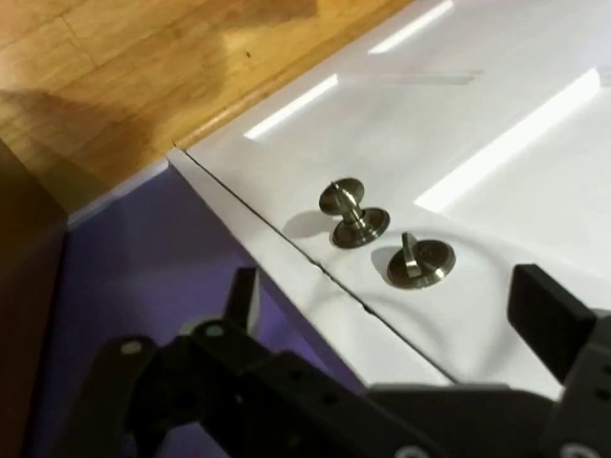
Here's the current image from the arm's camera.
Q: Tell me the distance between the camera and the round knob at (353, 214). Give it in centimetres. Number only.
A: 49.3
Q: Now find how far the round knob at (353, 214) is from the deadbolt at (421, 261). Give it in centimetres. Number only.
A: 10.9
Q: Distance, the point at (28, 160) to the point at (346, 148)? Give it in centimetres. Number only.
A: 80.7
Q: Assess if the point at (37, 49) is at a larger distance from the camera than the deadbolt at (421, 261). Return a boolean.
A: True
Q: depth from camera for the point at (28, 160)
Give it in centimetres. Number only.
A: 109.3
Q: More than 230 cm between the camera and the point at (261, 89)? Return a boolean.
A: False
Q: Between the point at (55, 152) and the point at (37, 49), what's the distance? Give it in centimetres. Number only.
A: 23.3
Q: does the point at (346, 148) sit closer to the lens than the point at (55, 152) does
Return a boolean.
A: True
